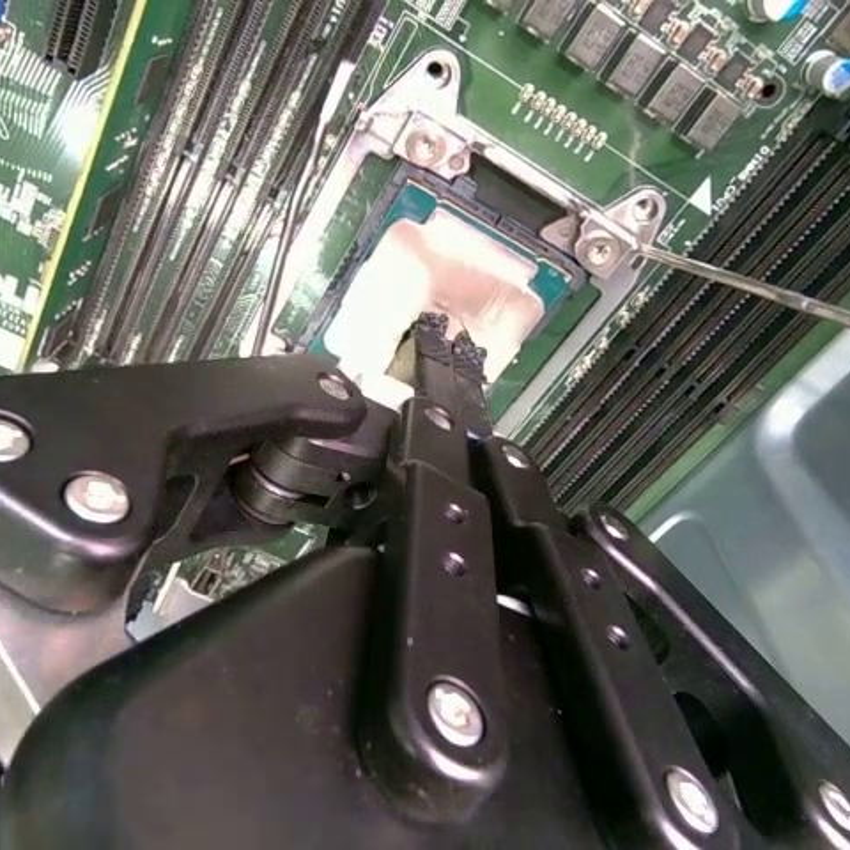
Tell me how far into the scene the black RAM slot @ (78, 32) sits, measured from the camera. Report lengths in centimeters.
14 cm
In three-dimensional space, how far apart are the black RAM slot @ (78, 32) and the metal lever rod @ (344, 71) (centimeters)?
5 cm
